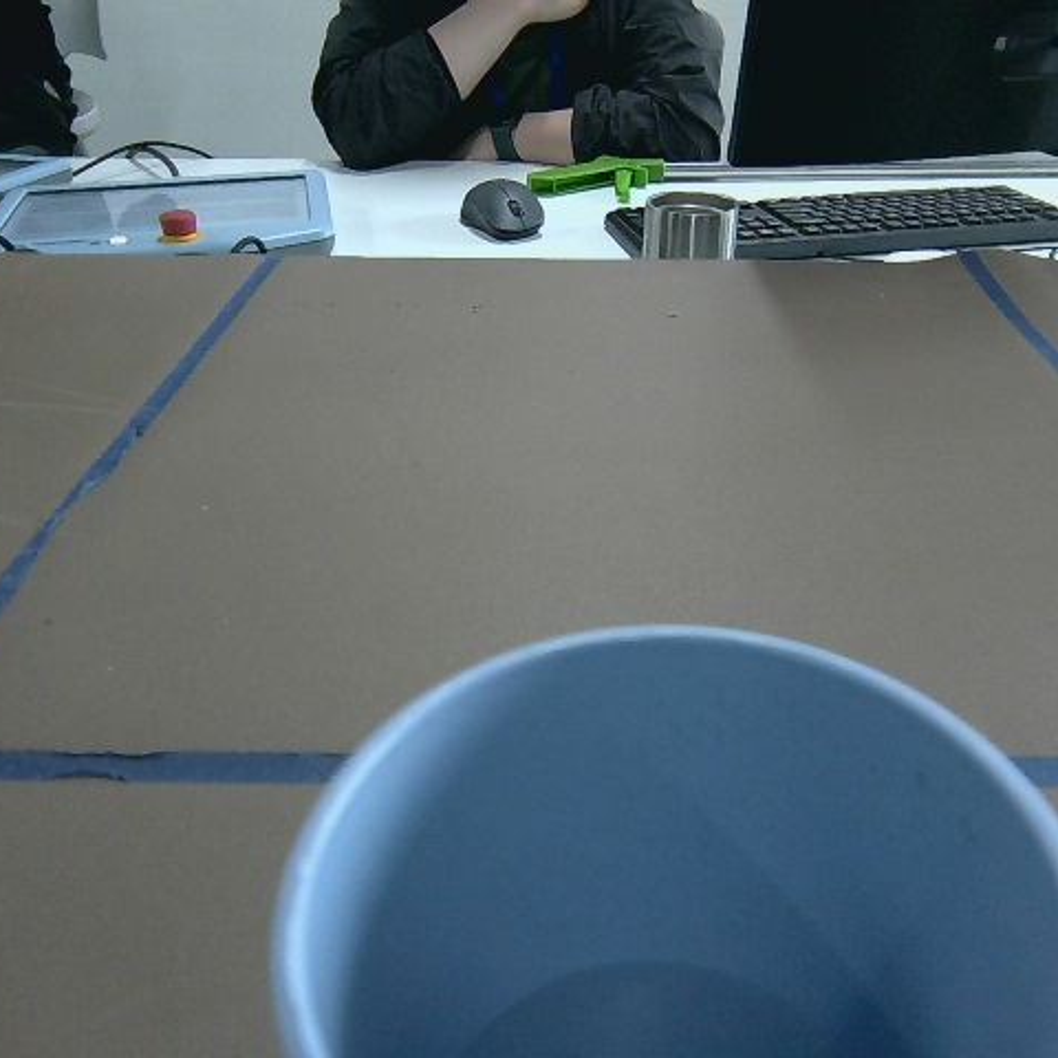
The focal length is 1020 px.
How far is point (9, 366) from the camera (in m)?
0.459
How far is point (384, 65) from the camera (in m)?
1.147
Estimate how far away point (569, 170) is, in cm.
111.4
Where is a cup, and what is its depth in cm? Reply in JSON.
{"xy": [686, 221], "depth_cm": 61.5}
